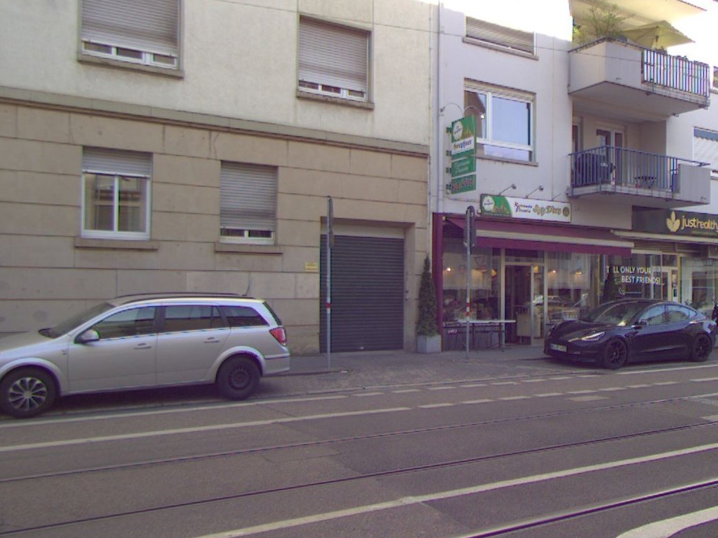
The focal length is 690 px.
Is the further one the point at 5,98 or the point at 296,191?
the point at 296,191

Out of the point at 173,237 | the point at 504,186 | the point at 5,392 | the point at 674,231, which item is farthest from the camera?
the point at 674,231

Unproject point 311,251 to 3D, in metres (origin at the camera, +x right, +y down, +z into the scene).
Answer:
(-0.99, -0.37, 15.35)

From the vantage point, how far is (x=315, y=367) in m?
13.2

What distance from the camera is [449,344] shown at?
16689mm

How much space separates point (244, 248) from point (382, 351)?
3656 mm

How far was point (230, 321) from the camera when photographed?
1068cm

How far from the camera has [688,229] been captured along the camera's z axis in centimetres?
2096

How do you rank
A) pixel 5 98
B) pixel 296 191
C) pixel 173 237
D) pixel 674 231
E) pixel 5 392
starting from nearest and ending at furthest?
1. pixel 5 392
2. pixel 5 98
3. pixel 173 237
4. pixel 296 191
5. pixel 674 231

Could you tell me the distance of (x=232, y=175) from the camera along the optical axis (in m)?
14.8

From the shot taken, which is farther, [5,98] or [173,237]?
[173,237]

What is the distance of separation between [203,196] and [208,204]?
0.16 metres

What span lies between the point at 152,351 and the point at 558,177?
40.4ft

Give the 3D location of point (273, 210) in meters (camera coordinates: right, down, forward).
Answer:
(-1.75, -1.18, 14.96)

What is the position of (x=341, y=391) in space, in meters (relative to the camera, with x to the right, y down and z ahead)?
(-0.24, 1.81, 10.68)

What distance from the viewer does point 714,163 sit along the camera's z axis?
2152cm

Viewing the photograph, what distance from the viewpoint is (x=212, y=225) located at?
14.4 meters

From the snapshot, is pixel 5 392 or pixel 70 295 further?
pixel 70 295

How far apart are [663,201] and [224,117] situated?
13.2 meters

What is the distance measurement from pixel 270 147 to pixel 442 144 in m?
4.31

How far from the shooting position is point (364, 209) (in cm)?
1588

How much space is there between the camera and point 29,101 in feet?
43.0

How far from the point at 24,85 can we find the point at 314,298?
654 cm
